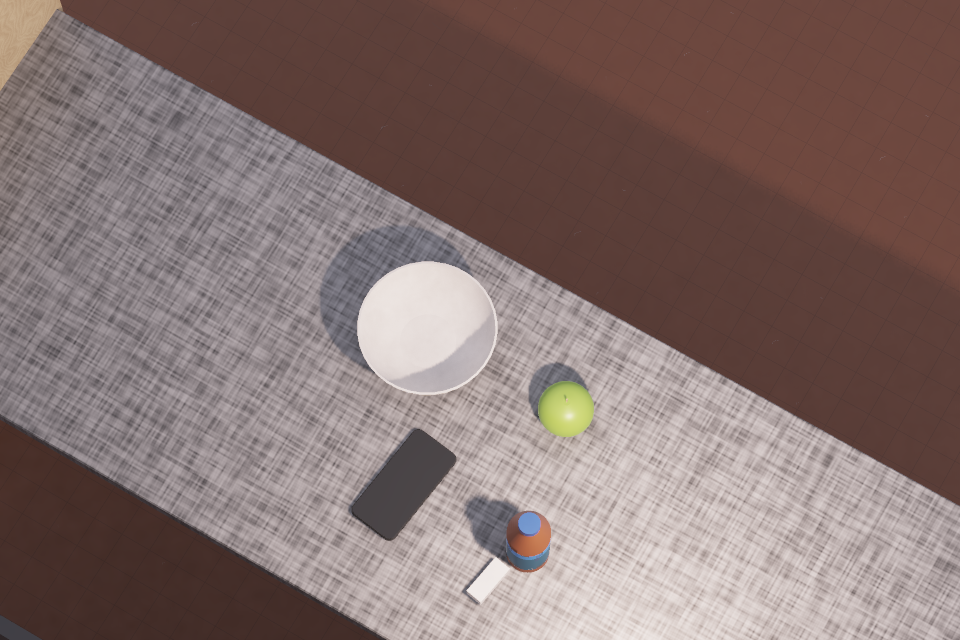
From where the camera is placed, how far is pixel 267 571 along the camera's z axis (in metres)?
4.217

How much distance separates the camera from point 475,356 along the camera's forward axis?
428.5 centimetres

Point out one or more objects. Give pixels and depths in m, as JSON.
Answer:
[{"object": "bottle", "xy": [528, 541], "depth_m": 4.091}, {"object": "phone", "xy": [403, 484], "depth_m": 4.240}]

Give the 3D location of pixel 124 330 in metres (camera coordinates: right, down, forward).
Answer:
(-0.504, 0.015, 4.320)

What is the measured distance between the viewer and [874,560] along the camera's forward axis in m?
4.215

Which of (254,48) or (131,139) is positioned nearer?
(131,139)

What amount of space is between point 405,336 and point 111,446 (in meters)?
0.441

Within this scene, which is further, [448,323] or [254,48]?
[254,48]

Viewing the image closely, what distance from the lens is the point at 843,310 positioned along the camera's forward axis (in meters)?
5.075

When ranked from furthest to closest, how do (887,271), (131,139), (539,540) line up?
(887,271) → (131,139) → (539,540)

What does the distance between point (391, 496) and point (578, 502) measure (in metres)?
0.260

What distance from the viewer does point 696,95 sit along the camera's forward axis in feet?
17.053

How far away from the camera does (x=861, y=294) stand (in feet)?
16.679

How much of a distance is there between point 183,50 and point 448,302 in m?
1.105

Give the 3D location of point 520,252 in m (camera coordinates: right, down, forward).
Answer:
(0.068, -0.113, 5.107)

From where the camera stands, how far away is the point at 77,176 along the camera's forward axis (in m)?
4.395

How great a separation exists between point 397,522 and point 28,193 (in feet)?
2.384

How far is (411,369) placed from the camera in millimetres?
4296
